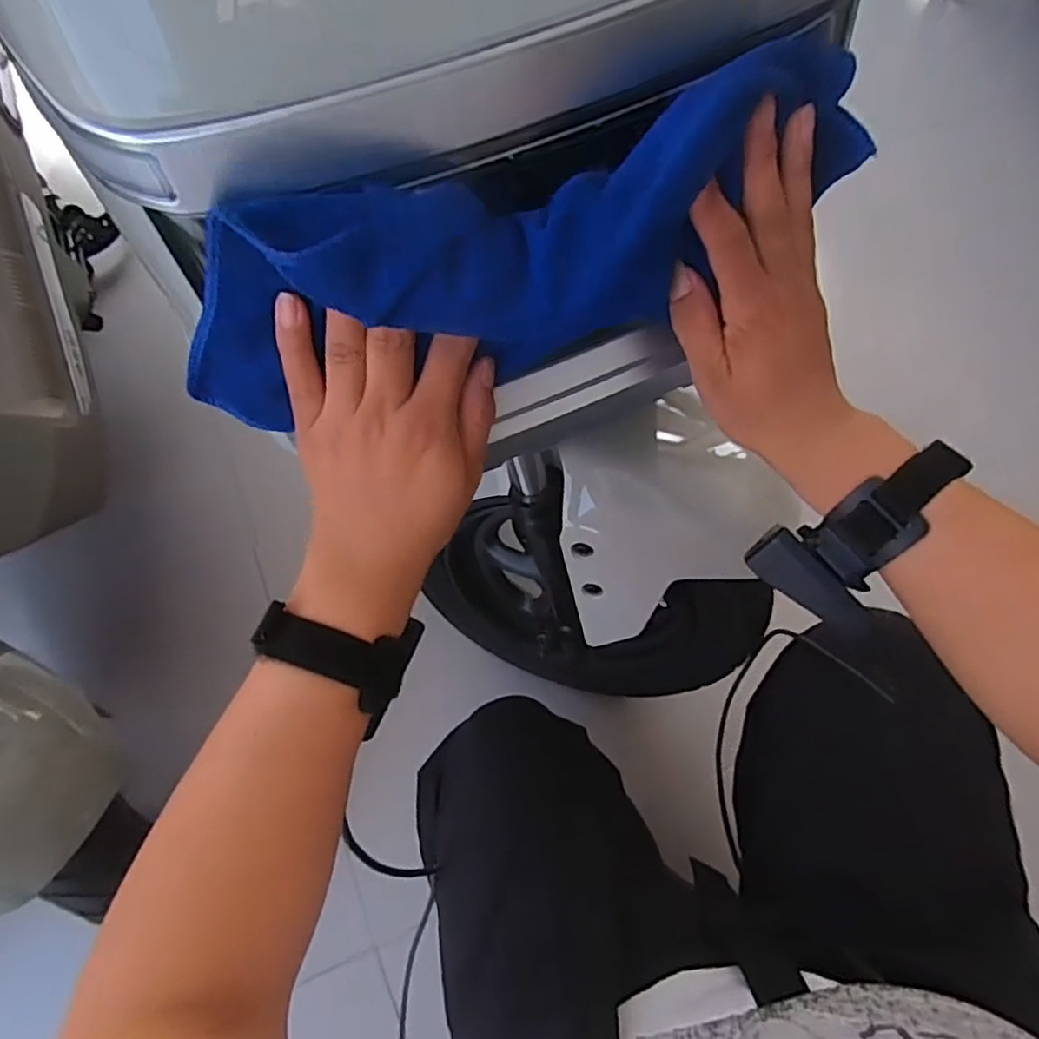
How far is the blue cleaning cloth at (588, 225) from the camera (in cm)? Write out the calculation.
Opposite edges: (191, 342), (874, 143)
True size ≈ 31.0 cm
Size in pixels = √((874 − 191)² + (342 − 143)²) = 711 px
Focal length ≈ 670 px
Distance from the camera = focal length × true size / size in pixels = 670 × 31.0 / 711 = 29.2 cm
